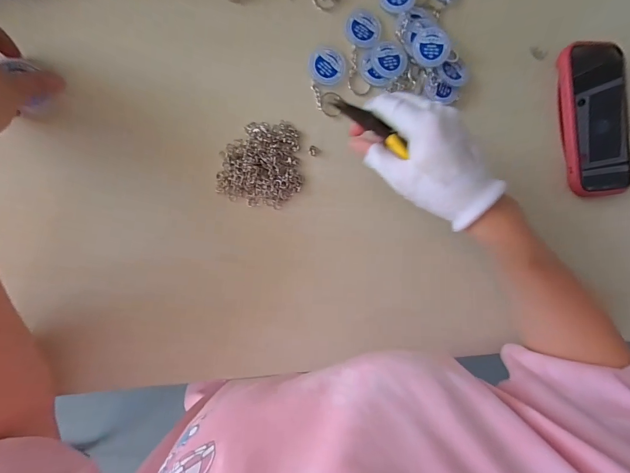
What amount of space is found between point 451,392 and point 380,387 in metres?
0.047

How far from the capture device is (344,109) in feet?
0.855

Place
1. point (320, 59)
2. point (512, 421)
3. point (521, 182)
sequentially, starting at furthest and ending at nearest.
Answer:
point (521, 182), point (320, 59), point (512, 421)

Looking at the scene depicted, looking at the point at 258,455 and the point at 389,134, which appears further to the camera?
the point at 389,134

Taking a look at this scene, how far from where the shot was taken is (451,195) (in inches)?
9.99

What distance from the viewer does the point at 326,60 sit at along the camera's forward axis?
0.324 metres

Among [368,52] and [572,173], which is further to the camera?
[572,173]

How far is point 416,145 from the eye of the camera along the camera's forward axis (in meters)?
0.256

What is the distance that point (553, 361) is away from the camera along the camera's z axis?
0.910 ft

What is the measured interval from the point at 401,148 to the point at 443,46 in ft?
0.481

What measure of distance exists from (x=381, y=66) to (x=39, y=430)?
1.450 ft

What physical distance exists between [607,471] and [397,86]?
32.8 centimetres

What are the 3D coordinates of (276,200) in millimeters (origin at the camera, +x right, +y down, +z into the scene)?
(-37, -34, 313)

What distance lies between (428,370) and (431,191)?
0.445 ft

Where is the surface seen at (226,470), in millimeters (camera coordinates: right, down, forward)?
(-54, 141, 198)

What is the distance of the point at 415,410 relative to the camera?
205 millimetres

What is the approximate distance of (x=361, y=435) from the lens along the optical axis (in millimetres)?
190

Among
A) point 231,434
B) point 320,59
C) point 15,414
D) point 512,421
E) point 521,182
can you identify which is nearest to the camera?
point 512,421

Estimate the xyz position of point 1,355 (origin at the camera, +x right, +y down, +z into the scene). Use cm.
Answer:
(-22.8, 8.7, 23.7)

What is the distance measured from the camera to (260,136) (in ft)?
1.015

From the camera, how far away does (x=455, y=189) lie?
0.251m

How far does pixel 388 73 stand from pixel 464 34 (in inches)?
18.02

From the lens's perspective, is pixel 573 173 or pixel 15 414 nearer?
pixel 15 414
